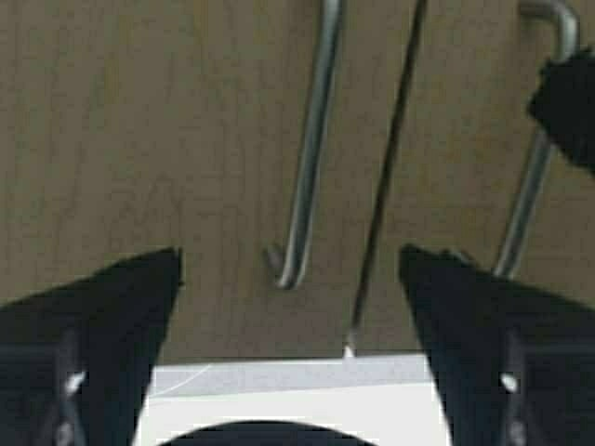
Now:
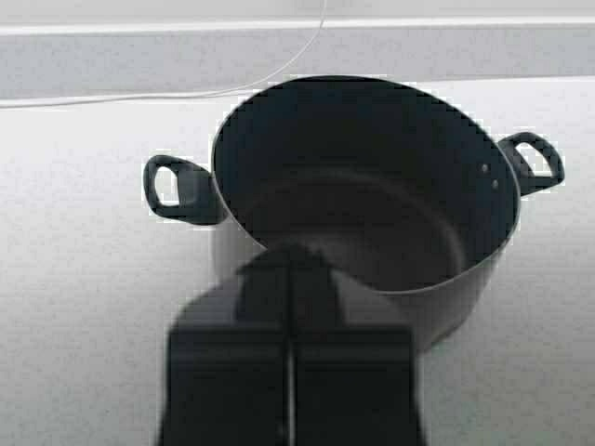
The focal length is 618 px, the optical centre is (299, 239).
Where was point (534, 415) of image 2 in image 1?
out of view
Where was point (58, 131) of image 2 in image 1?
out of view
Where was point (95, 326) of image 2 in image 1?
out of view
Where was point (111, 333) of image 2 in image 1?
out of view
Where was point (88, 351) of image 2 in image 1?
out of view
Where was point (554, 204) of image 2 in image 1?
out of view
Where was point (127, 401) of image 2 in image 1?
out of view
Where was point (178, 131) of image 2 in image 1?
out of view
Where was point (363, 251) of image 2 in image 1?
out of view
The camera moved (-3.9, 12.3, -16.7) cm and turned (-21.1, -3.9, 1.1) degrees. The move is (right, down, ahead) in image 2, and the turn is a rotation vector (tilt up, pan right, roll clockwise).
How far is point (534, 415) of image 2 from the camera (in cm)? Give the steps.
Match in image 1: out of view, so can't triangulate
Estimated depth ≈ 51.9 cm
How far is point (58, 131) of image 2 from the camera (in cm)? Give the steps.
Match in image 1: out of view, so can't triangulate
Estimated depth ≈ 71.4 cm
